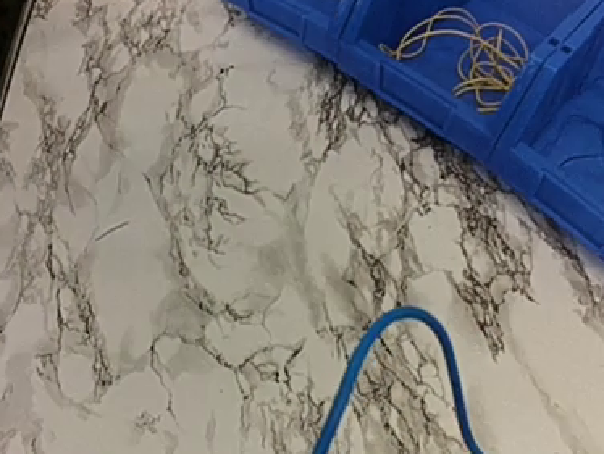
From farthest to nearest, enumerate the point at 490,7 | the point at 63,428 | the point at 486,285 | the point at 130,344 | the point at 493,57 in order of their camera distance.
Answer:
1. the point at 490,7
2. the point at 493,57
3. the point at 486,285
4. the point at 130,344
5. the point at 63,428

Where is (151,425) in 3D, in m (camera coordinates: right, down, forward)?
(-0.096, 0.125, 0.328)

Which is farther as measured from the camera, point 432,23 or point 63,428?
point 432,23

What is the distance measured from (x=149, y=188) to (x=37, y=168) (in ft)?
0.350

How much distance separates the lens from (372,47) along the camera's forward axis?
1.420 feet

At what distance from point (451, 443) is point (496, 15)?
1.452ft

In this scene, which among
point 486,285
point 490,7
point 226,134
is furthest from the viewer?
point 490,7

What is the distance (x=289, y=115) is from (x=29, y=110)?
0.800 ft

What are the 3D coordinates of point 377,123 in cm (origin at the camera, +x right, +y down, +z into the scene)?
(6.3, -8.7, 46.3)

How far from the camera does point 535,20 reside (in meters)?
0.528

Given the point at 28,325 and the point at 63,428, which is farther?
the point at 28,325

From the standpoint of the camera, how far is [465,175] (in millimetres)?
437

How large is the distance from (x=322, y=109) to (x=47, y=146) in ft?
0.790

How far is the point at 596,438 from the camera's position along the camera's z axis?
32.6 cm

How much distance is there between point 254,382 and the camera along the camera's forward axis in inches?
13.63

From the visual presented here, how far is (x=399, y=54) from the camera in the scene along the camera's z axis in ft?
1.642

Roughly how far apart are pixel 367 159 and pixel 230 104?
129 millimetres

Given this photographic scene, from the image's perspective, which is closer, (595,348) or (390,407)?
(390,407)

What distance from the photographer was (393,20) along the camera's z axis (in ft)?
1.536

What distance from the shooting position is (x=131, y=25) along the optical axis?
0.536 m

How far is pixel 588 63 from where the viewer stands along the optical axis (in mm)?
462

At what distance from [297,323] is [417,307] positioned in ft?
0.266

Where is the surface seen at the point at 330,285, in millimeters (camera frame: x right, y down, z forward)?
(20, 40, 383)
